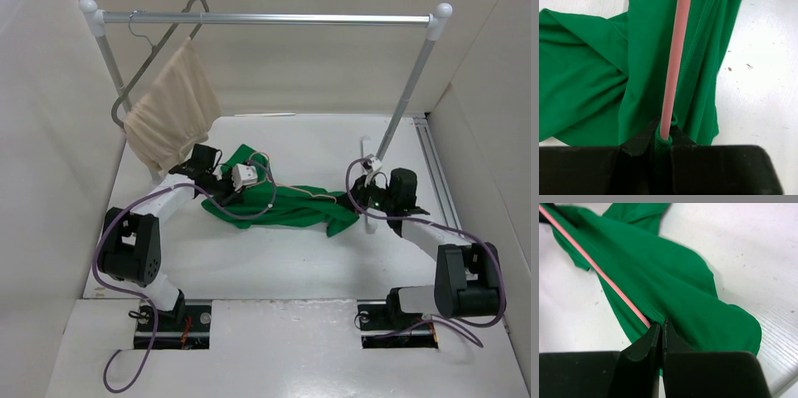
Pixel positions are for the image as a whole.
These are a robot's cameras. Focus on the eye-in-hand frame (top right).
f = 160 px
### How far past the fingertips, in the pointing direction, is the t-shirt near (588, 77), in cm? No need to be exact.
Looks like 8cm.

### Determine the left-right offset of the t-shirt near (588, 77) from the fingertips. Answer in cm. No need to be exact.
From here, 11cm left.

